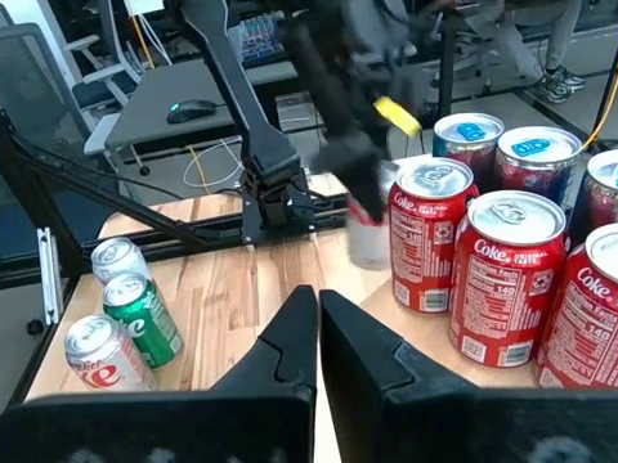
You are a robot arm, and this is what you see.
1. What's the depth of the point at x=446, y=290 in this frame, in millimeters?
338 mm
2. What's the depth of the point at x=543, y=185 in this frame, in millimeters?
294 mm
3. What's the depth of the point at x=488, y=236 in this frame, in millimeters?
256 mm
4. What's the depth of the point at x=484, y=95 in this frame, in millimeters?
3044 mm
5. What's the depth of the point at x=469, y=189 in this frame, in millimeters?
296 mm
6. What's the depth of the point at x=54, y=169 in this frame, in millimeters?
592 mm
